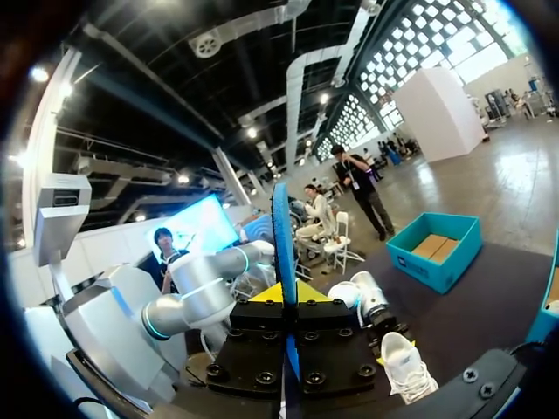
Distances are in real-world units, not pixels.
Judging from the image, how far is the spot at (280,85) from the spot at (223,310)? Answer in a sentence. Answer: The segment joining the spot at (280,85) and the spot at (223,310) has a length of 5.89 m.
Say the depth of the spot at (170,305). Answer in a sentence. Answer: In this image, the depth of the spot at (170,305) is roughly 0.35 m.
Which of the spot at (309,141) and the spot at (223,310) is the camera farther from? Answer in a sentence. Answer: Measured from the camera, the farther of the spot at (309,141) and the spot at (223,310) is the spot at (309,141).
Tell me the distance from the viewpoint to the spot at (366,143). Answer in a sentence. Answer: The image puts the spot at (366,143) at a depth of 7.05 m.
